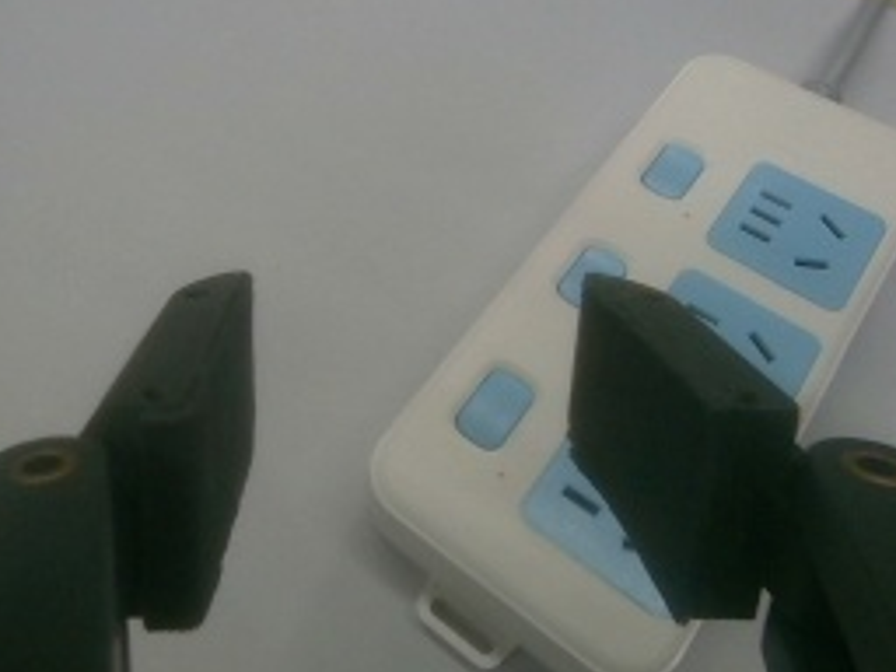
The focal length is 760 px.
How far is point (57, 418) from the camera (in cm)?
19.9
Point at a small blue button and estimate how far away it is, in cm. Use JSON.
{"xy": [495, 407], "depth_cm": 16.5}
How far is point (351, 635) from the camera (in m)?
0.170
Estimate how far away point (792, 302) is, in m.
0.175
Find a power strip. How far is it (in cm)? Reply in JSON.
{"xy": [750, 204], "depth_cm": 19.0}
